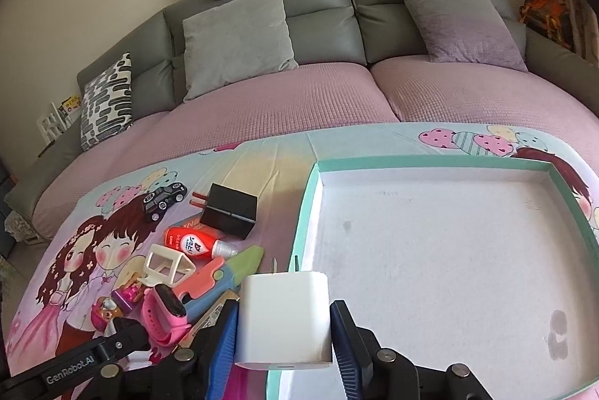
To grasp the white charger, what opening width is needed?
Around 0.039 metres
Need to know the nearer one: the white charger or the tray.
The white charger
What distance separates the white charger at (282,314) from the tray at (476,261)?
Around 0.170 metres
